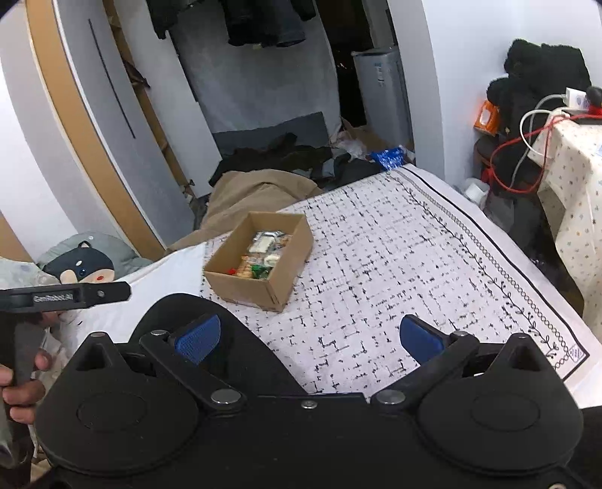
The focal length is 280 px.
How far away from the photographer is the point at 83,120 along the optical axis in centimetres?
78.3

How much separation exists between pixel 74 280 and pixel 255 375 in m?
0.830

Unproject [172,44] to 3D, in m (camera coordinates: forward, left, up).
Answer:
(1.388, 0.938, 1.393)

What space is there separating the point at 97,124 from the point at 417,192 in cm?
121.9

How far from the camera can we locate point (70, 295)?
0.155 m

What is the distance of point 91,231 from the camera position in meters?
0.808

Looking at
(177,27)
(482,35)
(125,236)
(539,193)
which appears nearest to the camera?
(539,193)

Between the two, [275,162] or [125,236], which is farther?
[275,162]

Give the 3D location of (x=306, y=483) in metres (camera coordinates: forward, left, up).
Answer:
(0.034, 0.000, -0.039)

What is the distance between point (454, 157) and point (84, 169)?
159.9 centimetres

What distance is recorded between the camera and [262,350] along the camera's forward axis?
377 mm

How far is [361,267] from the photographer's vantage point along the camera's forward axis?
578 mm

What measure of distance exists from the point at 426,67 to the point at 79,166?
147.7 centimetres

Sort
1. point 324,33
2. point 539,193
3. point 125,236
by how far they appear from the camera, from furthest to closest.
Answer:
1. point 324,33
2. point 125,236
3. point 539,193

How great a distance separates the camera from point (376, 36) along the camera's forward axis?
1753 mm

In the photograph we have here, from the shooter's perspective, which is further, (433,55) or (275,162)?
(275,162)

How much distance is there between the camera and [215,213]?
1.141m

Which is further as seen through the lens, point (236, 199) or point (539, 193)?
point (236, 199)

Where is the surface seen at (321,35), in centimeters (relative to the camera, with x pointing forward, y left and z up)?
(171.2, -10.4, 163.1)

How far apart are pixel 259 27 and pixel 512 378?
1575mm

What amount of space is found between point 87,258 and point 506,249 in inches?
47.97

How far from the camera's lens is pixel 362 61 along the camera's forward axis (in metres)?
1.454

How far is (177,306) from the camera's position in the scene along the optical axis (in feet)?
1.217
